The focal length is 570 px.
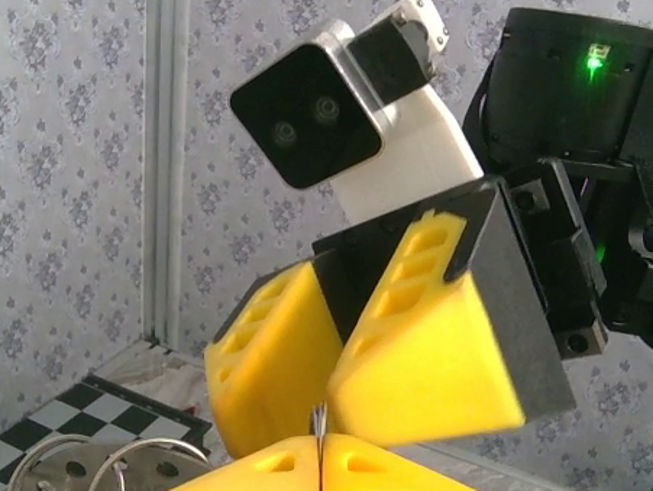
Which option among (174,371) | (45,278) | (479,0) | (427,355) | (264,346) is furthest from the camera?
(174,371)

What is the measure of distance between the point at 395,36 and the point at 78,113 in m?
0.596

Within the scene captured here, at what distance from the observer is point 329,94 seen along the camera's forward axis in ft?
0.579

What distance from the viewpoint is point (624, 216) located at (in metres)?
0.233

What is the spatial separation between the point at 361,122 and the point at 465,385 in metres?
0.092

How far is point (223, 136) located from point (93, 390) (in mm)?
372

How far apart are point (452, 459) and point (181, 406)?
0.351 meters

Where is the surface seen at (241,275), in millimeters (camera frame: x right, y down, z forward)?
(-128, 45, 845)

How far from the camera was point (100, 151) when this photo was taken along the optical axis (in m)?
0.717

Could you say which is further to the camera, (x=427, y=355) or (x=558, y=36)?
(x=558, y=36)

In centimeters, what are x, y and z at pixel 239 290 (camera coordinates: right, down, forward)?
(-13.1, 6.8, 85.4)

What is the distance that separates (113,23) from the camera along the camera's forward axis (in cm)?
68.6

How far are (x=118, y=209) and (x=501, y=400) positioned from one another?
2.426 ft

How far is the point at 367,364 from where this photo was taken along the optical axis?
11.4cm

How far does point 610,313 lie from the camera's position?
0.764 feet

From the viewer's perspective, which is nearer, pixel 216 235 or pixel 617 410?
pixel 617 410

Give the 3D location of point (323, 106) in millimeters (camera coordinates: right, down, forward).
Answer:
(-1, -44, 179)

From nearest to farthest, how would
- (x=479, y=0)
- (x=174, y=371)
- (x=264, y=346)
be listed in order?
(x=264, y=346) < (x=479, y=0) < (x=174, y=371)

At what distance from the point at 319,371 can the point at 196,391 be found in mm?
641

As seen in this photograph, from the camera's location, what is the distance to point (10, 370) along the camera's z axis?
654mm

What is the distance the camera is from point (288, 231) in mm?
796

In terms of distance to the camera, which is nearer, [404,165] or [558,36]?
[404,165]

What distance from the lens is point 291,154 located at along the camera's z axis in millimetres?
192
